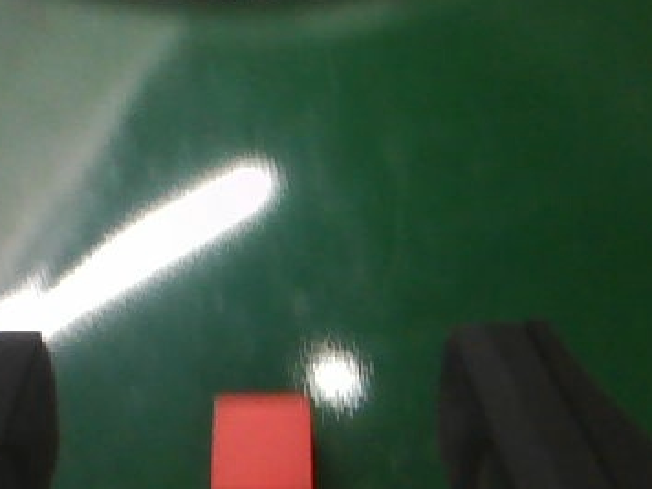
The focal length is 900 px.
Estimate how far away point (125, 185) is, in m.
0.445
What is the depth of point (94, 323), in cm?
40.1
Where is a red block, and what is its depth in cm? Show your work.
Pixel: (262, 442)
Edges: (213, 457), (312, 457)
Size in pixels = 312 - 213 = 99 px
Physical size ≈ 3.6 cm
Depth = focal length · physical size / size in pixels = 900 · 3.6 / 99 = 32.7 cm
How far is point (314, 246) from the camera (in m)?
0.416
